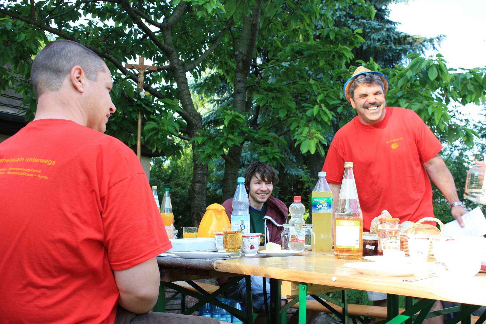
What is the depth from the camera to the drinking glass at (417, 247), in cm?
164.2
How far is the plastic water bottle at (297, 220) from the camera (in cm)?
241.0
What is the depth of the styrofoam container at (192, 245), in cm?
214.1
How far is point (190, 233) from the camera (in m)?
2.783
